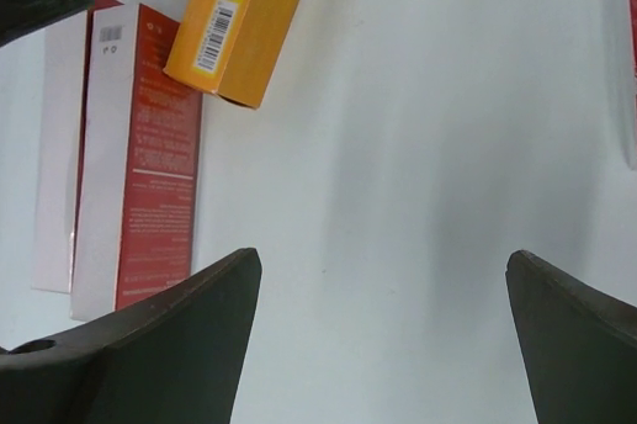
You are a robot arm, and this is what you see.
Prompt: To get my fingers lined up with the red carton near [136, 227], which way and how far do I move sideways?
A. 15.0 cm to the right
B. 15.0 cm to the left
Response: B

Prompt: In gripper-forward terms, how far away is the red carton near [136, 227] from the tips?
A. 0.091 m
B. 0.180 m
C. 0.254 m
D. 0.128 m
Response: A

